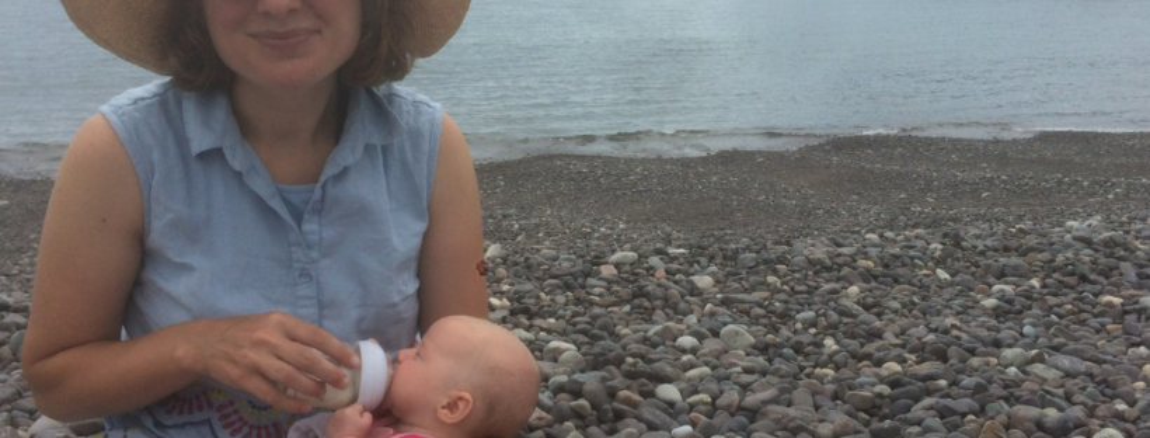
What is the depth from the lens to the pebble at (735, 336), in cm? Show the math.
Edges: (719, 337), (754, 338)
Actual span across the line of sight: about 13.5 cm
Apparent span = sqrt((754 - 719)^2 + (338 - 337)^2) = 35 px
Focal length: about 980 px
Distance = focal length * actual span / apparent span = 980 * 13.5 / 35 = 378.0 cm
